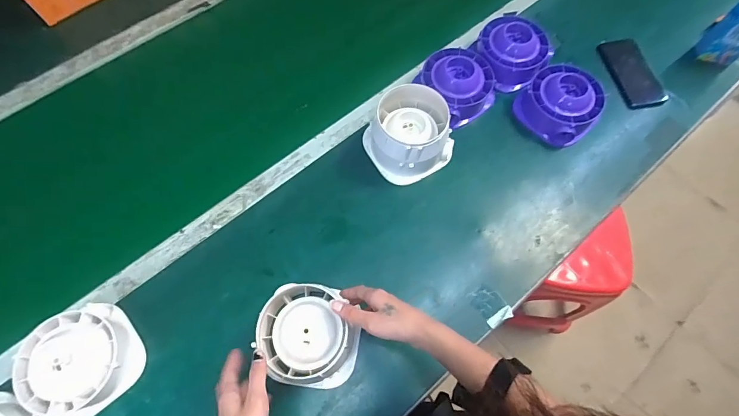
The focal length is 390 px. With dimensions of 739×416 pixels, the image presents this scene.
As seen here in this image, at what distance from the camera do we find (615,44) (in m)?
0.787

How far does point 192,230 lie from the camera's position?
2.064ft

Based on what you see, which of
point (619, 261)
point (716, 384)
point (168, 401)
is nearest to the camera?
point (168, 401)

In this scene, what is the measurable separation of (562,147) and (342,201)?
415mm

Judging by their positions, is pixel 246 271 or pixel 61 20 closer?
pixel 246 271

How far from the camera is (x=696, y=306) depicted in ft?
4.258

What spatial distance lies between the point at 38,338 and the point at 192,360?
20.1cm

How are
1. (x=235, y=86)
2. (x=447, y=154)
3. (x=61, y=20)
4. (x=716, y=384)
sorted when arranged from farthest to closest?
(x=716, y=384) > (x=235, y=86) > (x=61, y=20) > (x=447, y=154)

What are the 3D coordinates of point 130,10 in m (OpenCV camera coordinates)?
(-0.543, -0.449, 0.877)

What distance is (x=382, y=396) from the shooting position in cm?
55.0

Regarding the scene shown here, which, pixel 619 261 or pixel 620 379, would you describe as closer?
pixel 619 261

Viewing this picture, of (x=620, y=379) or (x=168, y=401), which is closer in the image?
(x=168, y=401)

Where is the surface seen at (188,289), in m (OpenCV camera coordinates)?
(-0.275, 0.125, 0.587)

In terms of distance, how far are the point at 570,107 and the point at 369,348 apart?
21.08 inches

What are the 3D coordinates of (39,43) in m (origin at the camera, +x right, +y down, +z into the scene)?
(-0.699, -0.348, 0.815)

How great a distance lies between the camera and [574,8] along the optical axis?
0.853 meters

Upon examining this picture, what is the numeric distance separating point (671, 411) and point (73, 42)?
190.8cm

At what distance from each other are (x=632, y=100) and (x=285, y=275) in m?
0.737

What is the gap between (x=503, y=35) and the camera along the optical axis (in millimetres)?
731

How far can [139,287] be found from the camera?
0.592m

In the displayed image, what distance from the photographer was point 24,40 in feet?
2.622

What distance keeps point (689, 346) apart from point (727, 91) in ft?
3.003

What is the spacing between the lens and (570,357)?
1.357 metres
